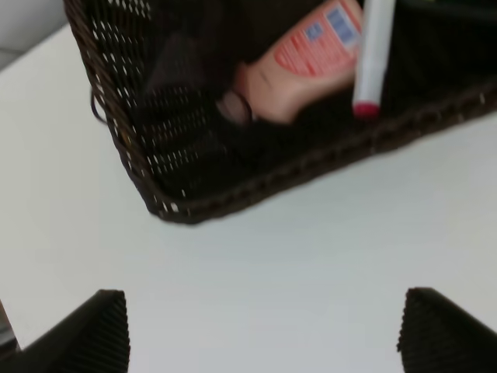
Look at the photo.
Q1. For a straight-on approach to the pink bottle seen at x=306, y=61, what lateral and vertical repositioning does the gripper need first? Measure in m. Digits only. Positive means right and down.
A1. +0.031, -0.034

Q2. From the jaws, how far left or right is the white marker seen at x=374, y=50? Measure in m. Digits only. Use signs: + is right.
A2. +0.065

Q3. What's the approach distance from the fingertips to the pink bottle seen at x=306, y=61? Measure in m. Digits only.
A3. 0.200

